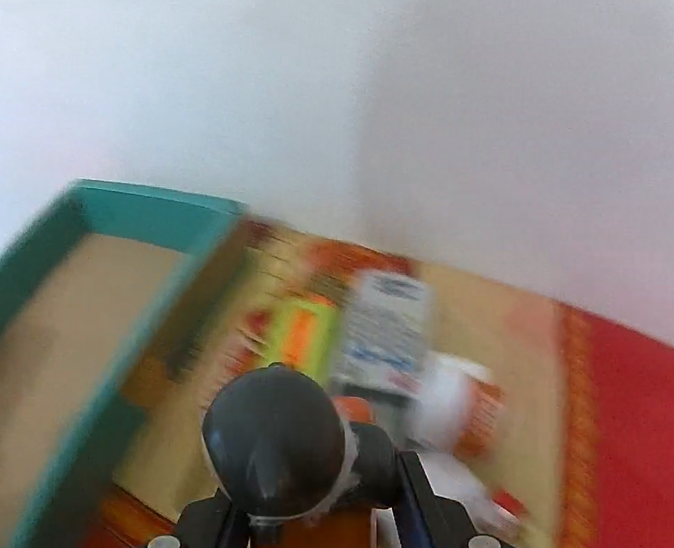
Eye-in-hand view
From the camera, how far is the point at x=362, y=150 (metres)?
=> 0.274 metres
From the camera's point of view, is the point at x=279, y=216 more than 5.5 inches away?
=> Yes
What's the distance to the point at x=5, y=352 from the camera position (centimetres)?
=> 27.2 centimetres
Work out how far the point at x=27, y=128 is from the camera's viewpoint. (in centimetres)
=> 35.9 centimetres
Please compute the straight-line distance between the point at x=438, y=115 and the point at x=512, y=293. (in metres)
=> 0.137 metres
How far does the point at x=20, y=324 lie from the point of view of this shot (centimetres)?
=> 29.1 centimetres
